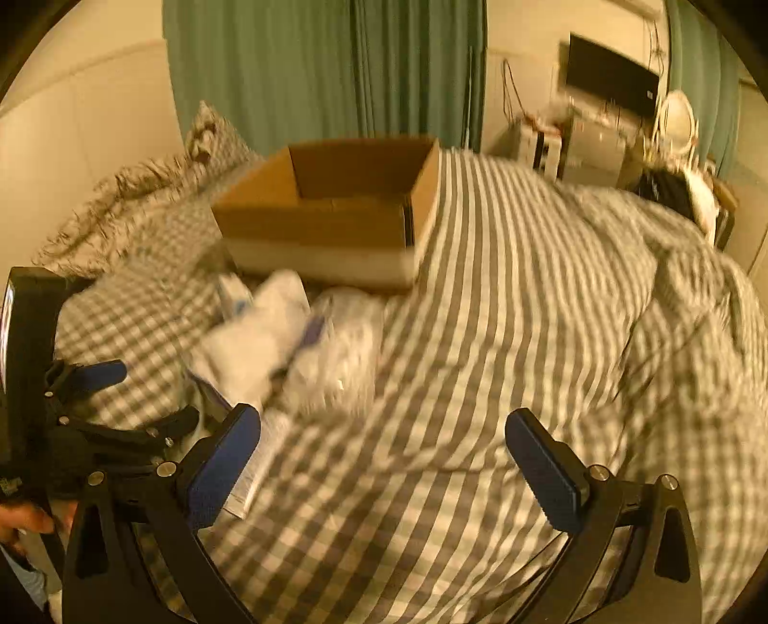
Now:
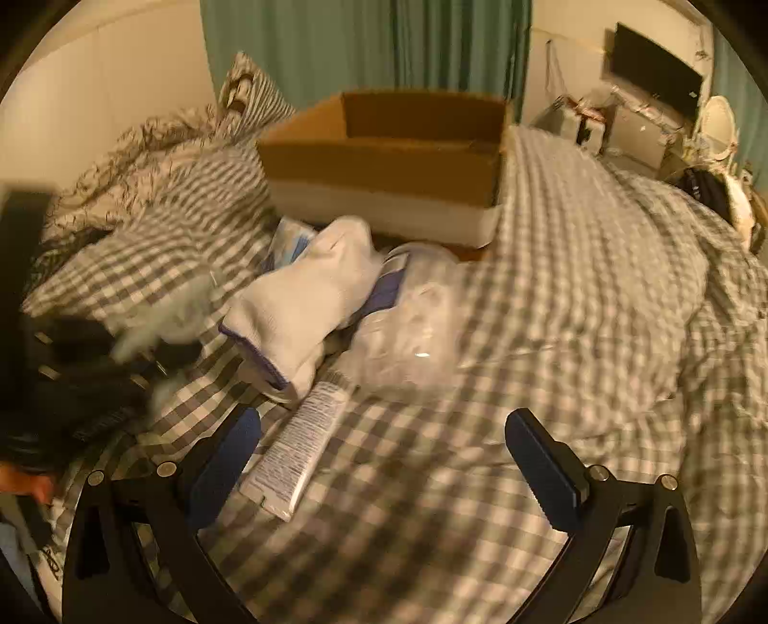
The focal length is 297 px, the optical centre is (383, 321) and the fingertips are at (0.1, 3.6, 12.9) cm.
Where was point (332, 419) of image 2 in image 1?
[276, 439]
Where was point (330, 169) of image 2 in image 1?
[271, 228]
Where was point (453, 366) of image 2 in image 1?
[374, 392]
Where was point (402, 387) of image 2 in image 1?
[331, 412]
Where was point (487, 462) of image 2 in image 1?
[401, 469]
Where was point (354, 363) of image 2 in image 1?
[291, 394]
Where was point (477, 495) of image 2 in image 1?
[392, 497]
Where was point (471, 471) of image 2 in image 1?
[388, 477]
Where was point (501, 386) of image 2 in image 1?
[419, 405]
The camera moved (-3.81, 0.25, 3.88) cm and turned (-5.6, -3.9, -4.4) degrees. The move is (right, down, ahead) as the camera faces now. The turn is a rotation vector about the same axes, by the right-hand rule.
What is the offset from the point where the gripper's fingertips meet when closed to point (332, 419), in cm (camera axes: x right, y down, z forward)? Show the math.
Same point in image 1: (276, 439)
Lens distortion: too large to triangulate
Estimated depth ≈ 16.9 cm
Right of the camera ≈ -3.1 cm
Down from the camera ≈ 5.8 cm
Offset = (right, down, depth) - fingertips = (-3.1, 5.8, 16.9) - (0.1, 3.6, 12.9) = (-3.2, 2.2, 4.0) cm
Between the fingers? no
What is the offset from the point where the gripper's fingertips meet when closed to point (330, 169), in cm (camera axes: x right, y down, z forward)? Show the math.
Same point in image 1: (271, 228)
Lens distortion: too large to triangulate
Estimated depth ≈ 21.5 cm
Right of the camera ≈ -4.3 cm
Down from the camera ≈ -12.3 cm
Offset = (right, down, depth) - fingertips = (-4.3, -12.3, 21.5) - (0.1, 3.6, 12.9) = (-4.4, -15.9, 8.6) cm
Between the fingers? no
